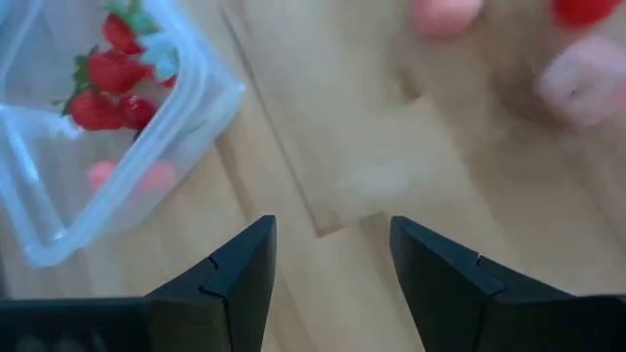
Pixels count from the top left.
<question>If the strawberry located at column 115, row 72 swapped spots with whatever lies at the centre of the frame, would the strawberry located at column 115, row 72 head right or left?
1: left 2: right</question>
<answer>2</answer>
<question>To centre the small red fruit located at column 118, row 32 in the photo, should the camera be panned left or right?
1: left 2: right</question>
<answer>1</answer>
